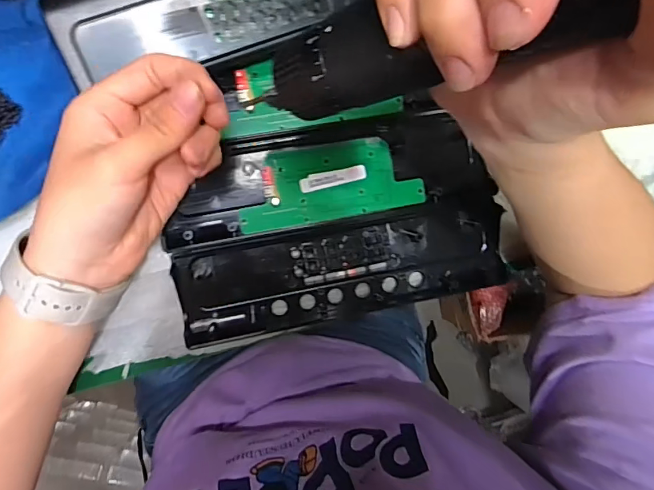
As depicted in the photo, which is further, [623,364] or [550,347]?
[550,347]

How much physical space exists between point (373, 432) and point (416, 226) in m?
0.152

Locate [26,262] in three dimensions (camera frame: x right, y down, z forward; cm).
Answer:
(-14.7, 0.9, 21.8)

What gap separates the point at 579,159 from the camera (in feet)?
0.596

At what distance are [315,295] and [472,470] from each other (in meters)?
0.155

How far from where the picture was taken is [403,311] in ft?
1.944

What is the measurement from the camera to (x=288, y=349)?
1.597ft

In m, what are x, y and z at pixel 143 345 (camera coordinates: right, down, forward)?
(-0.137, 0.075, 0.334)

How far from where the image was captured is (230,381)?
453mm

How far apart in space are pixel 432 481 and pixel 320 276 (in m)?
0.154

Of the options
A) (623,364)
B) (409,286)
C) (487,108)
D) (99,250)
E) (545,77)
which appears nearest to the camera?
(545,77)

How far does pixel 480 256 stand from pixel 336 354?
0.665 feet

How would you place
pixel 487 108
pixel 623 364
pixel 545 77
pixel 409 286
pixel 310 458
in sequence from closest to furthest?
pixel 545 77
pixel 487 108
pixel 623 364
pixel 310 458
pixel 409 286

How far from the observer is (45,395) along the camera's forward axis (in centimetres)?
26.1

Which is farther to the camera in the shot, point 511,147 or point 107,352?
point 107,352

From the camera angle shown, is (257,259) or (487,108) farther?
(257,259)

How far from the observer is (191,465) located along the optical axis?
32.7 centimetres

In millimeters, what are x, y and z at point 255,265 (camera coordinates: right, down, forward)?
(-54, 15, 336)

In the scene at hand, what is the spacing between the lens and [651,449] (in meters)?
0.234

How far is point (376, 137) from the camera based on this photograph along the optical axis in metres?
0.339

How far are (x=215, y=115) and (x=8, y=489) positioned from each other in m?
0.275

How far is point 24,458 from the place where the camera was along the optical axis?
28.8 cm

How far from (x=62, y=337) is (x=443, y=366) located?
3.734 feet
